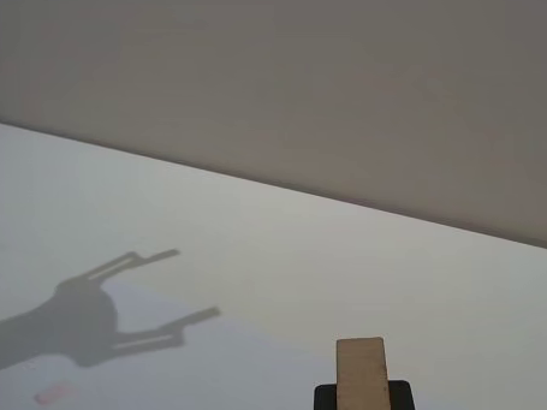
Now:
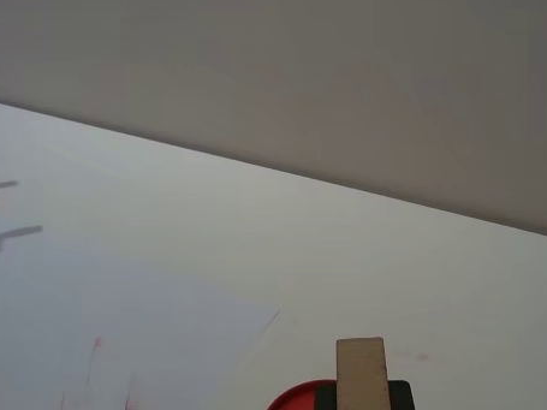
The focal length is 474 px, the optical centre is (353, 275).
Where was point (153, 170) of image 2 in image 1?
[309, 234]
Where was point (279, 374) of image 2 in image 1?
out of view
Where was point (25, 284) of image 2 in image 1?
[209, 390]
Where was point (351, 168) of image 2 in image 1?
[530, 228]
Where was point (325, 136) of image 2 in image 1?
[500, 192]
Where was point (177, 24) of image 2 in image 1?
[334, 73]
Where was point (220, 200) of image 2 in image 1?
[393, 273]
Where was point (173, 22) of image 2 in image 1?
[330, 71]
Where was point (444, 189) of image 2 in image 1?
out of view
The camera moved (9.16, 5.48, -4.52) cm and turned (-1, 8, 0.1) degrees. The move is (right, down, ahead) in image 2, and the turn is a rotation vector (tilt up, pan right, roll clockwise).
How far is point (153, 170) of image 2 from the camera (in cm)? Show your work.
In image 1: (309, 234)
Lens distortion: small
With the camera's turn undone = (309, 234) rotated by (1, -8, -0.1) degrees = (241, 225)
Disparity in x = 241 - 153 = 88 px
Pixels from centre = 241 - 353 = -112 px
Depth = (focal length × move right - pixels from centre × move ahead) / disparity = (474 × 9.16 - (-112) × (-4.52)) / 88 = (4341.84 - 506.24) / 88 = 3835.6 / 88 = 43.6 cm
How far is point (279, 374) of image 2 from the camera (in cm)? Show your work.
In image 1: out of view, so can't triangulate
Estimated depth ≈ 26.3 cm
